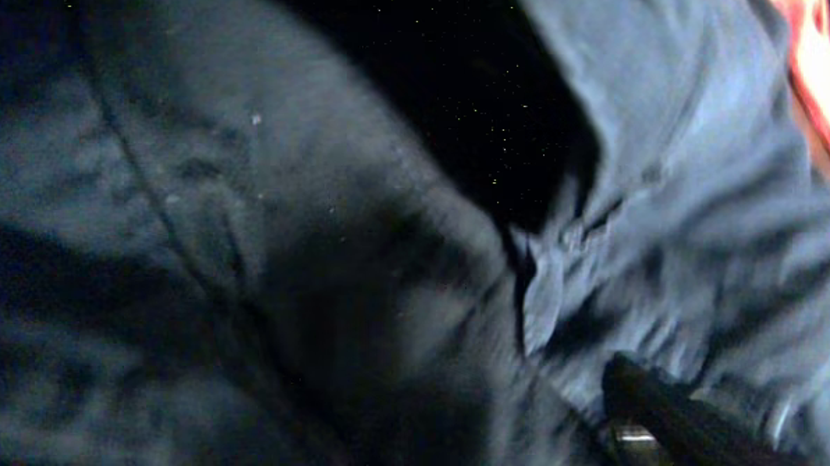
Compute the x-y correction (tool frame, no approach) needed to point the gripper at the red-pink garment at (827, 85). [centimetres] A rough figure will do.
28 cm right; 2 cm up
